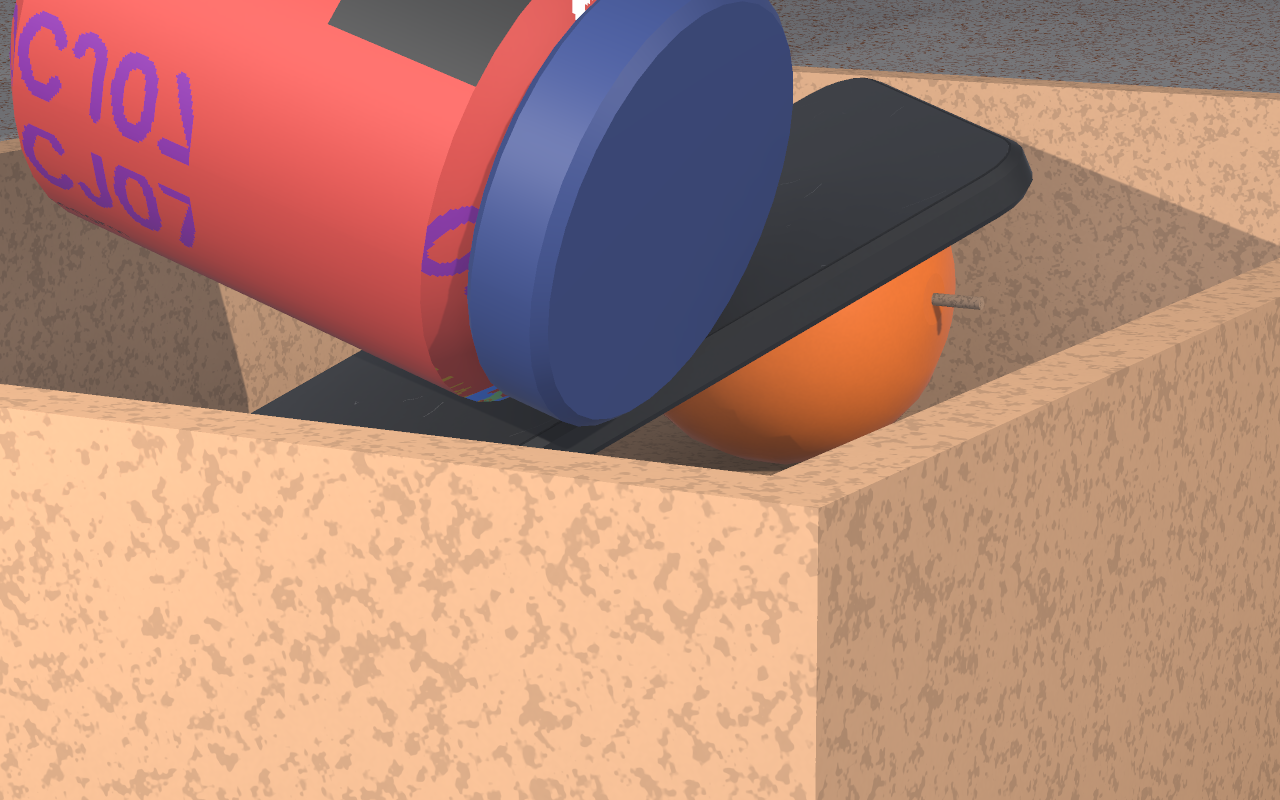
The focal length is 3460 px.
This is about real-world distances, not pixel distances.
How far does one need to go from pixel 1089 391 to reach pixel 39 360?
27.6cm

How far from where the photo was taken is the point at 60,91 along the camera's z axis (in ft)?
1.80

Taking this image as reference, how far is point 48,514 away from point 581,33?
0.15 metres

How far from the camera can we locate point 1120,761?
43.2 cm

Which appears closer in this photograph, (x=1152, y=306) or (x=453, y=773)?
(x=453, y=773)

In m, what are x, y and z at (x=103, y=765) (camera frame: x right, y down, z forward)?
(-0.062, 0.042, 0.398)

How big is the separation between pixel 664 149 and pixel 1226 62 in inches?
39.47

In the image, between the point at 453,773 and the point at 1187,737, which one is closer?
the point at 453,773

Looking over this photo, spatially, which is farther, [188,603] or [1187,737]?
[1187,737]

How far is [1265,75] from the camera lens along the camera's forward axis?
1.44m

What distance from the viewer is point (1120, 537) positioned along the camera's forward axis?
424mm

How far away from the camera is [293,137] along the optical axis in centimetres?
52.8

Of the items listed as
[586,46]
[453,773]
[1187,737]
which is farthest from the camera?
[586,46]

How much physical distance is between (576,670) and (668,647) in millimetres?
12

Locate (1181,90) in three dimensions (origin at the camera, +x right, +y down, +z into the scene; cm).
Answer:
(11.2, -6.4, 71.6)

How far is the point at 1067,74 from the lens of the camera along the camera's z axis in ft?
4.75

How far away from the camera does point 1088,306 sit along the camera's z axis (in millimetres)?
728

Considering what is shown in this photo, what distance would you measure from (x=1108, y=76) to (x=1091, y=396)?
104.8 cm

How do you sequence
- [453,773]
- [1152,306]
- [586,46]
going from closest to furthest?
[453,773], [586,46], [1152,306]

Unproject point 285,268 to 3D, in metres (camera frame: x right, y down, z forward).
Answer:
(-0.056, -0.021, 0.541)

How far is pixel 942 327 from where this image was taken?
687 mm

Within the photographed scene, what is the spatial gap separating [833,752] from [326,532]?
6.2cm

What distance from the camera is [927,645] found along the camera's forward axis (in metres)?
0.38
